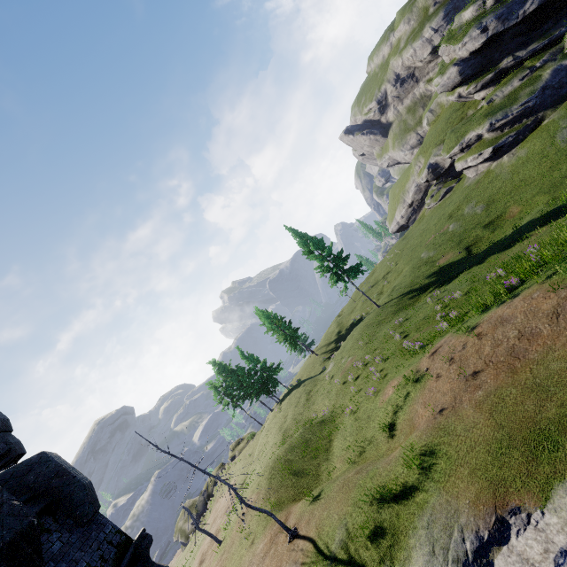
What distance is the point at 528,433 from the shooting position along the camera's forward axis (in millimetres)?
8320

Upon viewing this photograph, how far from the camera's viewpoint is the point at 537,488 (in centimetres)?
727

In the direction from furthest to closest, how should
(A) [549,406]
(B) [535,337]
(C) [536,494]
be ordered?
1. (B) [535,337]
2. (A) [549,406]
3. (C) [536,494]

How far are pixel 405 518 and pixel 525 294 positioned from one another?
980 cm

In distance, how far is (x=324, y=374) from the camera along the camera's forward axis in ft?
108

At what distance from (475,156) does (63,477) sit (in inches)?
1866

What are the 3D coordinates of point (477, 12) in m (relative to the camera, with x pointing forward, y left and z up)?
(33.88, -23.24, 32.34)

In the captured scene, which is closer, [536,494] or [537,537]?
[537,537]

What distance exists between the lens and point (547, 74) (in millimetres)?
31375

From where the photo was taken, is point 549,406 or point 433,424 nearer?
point 549,406

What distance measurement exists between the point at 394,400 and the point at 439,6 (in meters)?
71.4

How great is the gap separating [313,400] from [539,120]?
40.3 meters

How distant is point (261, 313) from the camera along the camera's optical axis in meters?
47.9

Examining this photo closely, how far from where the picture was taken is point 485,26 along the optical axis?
1297 inches

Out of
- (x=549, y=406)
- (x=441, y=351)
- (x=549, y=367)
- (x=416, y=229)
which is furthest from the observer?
(x=416, y=229)

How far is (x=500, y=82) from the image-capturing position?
35.4m

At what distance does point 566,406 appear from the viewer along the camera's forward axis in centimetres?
813

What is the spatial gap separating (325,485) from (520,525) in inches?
379

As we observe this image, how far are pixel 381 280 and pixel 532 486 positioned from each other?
4081 centimetres

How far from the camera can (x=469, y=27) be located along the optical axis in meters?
34.1

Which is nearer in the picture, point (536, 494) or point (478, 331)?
point (536, 494)

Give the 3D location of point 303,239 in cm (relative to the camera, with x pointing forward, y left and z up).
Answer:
(3538, -249, 547)

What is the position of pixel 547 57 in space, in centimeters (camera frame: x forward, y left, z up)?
(3209, -2984, 2562)
